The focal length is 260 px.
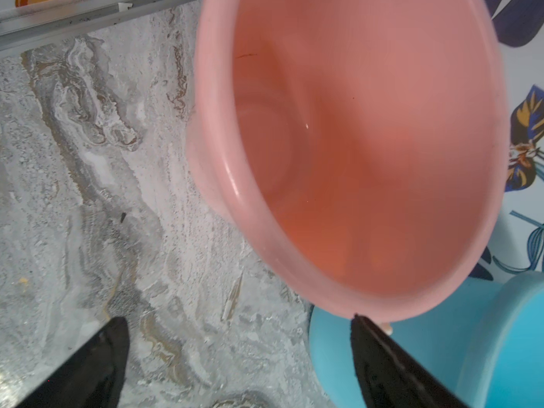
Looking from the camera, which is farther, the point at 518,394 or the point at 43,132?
the point at 518,394

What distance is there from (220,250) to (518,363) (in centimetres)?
30.6

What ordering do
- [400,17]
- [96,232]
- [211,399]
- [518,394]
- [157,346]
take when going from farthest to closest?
[518,394], [211,399], [157,346], [96,232], [400,17]

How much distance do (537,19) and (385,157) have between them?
21.5cm

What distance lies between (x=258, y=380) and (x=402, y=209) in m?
0.210

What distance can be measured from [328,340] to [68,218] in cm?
25.5

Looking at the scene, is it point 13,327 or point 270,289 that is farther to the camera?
point 270,289

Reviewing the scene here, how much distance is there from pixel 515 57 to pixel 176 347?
427 mm

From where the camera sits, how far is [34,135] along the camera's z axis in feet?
0.580

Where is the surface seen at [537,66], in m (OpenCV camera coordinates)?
(0.262, -0.129, 0.283)

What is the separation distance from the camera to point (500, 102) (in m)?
0.175

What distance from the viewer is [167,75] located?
22.4 cm

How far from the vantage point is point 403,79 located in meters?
0.200

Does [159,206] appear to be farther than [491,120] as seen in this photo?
Yes

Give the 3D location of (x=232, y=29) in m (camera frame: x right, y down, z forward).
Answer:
(-0.016, -0.063, 0.096)

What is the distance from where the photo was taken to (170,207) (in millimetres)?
229

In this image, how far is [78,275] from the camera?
194 mm

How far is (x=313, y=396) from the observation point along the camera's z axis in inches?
12.04

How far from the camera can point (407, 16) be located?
175 mm

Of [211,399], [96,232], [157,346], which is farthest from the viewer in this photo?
[211,399]

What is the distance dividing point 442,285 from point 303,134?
157 mm

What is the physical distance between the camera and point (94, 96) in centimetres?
19.6

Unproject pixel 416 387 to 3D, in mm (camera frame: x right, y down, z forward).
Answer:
(35, 42, 71)
